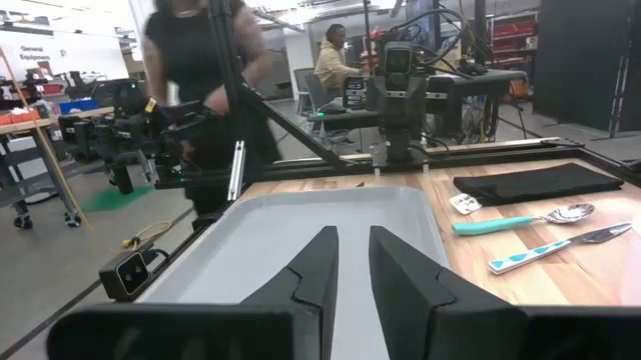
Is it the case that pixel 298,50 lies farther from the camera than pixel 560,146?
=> Yes
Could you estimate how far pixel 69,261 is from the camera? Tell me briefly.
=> It's about 2.5 m away.
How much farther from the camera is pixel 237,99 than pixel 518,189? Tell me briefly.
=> Depth difference is 0.2 m.
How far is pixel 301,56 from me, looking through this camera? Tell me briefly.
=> 4.5 m or so.
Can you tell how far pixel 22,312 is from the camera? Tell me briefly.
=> Looks like 2.0 m.
